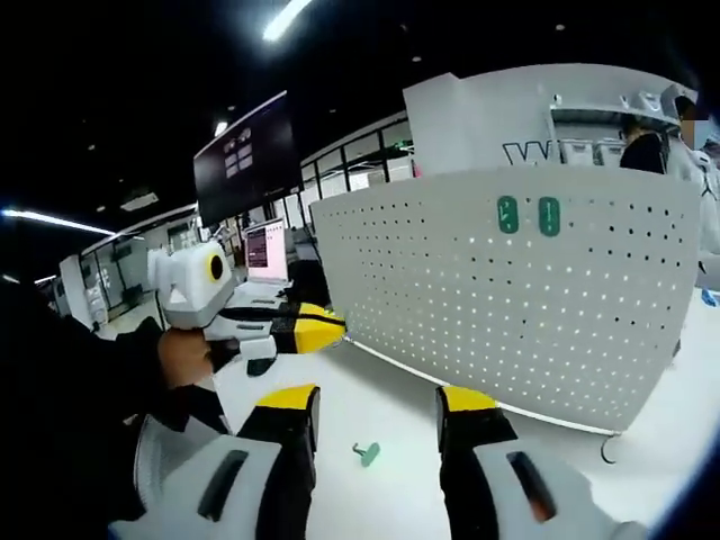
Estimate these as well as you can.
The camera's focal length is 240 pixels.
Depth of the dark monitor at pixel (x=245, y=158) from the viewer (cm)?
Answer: That's 66.1 cm.
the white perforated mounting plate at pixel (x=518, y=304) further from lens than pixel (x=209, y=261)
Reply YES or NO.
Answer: YES
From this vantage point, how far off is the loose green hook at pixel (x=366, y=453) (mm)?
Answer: 277 mm.
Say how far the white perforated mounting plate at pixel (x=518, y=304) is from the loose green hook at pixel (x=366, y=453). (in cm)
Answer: 29.9 cm or so.
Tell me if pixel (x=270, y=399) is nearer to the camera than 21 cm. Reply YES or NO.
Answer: YES
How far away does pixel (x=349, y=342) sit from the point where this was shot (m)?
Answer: 0.628 m or so.
